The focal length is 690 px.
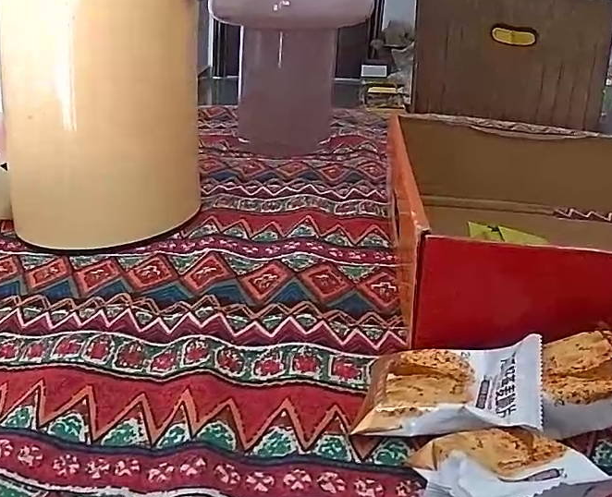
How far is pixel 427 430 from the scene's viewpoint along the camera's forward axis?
0.863 feet

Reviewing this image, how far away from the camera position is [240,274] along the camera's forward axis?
410 mm

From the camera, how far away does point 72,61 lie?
0.40 meters

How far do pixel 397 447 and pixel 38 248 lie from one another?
0.30 metres

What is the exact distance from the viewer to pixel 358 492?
244mm

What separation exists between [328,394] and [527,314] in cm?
9.7

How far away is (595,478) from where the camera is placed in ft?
0.67

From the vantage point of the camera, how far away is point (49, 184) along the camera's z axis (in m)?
0.42

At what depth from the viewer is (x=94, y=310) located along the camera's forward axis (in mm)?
368

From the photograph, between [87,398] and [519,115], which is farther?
[519,115]

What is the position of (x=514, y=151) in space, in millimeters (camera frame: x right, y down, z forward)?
(152, -76, 498)

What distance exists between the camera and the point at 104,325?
0.35 meters

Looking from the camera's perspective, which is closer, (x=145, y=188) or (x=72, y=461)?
(x=72, y=461)

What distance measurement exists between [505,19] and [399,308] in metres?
1.07

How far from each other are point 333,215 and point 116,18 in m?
0.21

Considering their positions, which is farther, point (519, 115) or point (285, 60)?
point (519, 115)

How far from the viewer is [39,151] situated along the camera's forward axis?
419 millimetres

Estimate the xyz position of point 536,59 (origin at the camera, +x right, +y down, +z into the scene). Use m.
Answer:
(0.433, -0.383, 1.271)

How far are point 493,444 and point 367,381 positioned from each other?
0.09m

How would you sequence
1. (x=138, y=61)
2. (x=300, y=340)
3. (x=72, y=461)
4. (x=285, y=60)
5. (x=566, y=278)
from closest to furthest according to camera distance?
(x=72, y=461) → (x=566, y=278) → (x=300, y=340) → (x=138, y=61) → (x=285, y=60)

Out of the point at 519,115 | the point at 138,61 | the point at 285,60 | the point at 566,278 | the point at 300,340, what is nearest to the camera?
the point at 566,278

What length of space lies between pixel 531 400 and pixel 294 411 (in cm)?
9.9

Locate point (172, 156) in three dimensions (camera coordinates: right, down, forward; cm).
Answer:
(-8.9, -6.2, 45.3)
